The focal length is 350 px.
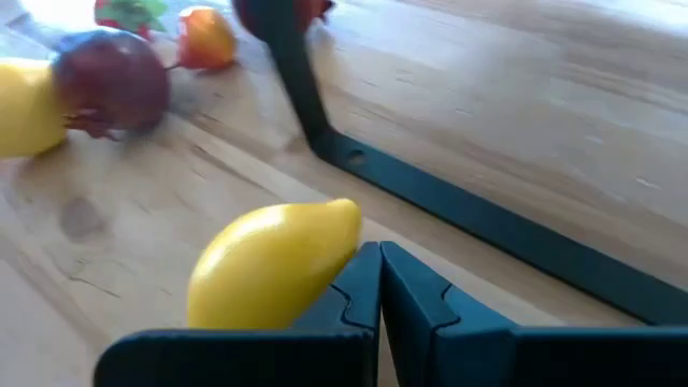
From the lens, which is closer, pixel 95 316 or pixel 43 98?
pixel 95 316

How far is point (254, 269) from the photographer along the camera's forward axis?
3.68 inches

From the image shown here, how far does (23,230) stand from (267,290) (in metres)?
0.151

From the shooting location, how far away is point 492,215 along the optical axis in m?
0.127

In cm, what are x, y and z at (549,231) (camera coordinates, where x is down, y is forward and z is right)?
(1.4, 12.1, 7.0)

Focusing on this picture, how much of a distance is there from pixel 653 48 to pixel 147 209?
24.4 cm

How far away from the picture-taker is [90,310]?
0.441ft

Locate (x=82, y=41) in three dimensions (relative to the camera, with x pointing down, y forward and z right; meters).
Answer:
(-0.068, 0.154, -0.121)

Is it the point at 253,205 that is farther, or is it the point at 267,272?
the point at 253,205

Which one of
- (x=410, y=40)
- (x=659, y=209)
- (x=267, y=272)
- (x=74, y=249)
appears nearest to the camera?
(x=267, y=272)

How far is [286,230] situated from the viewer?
0.326 ft

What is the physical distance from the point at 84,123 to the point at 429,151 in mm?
158

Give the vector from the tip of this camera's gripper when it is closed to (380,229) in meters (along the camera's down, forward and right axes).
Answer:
(-0.005, 0.024, 0.001)

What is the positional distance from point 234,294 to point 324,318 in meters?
0.041

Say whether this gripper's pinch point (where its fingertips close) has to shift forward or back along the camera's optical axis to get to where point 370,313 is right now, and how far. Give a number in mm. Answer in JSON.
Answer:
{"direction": "back", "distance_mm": 47}

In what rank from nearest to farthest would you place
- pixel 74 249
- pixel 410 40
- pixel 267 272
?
1. pixel 267 272
2. pixel 74 249
3. pixel 410 40

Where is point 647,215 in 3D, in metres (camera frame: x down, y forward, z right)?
(0.008, 0.119, 0.103)

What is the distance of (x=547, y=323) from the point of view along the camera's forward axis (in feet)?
0.349

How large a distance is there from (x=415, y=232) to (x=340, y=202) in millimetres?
35

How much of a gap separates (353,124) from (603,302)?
118 mm

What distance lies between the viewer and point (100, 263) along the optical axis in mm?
145

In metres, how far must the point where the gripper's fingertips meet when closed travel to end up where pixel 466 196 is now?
0.044

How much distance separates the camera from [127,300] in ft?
0.440

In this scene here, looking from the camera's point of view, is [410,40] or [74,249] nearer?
[74,249]

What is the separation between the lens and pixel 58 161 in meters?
0.185

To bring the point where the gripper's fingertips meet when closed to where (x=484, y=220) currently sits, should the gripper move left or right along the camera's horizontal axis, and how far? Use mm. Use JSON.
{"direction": "right", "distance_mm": 38}

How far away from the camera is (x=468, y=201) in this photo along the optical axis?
0.132 meters
